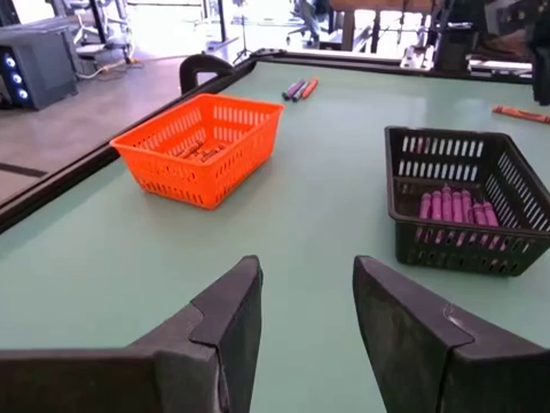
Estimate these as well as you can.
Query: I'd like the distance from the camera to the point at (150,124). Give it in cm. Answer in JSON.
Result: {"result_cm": 40.3}
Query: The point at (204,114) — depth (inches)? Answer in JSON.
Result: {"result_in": 18.2}
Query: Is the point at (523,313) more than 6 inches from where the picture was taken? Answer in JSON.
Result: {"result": true}
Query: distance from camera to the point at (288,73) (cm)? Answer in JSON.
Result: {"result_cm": 73.0}
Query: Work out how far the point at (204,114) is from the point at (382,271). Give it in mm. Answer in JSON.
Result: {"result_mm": 408}
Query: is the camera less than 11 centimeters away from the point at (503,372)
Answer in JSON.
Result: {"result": true}
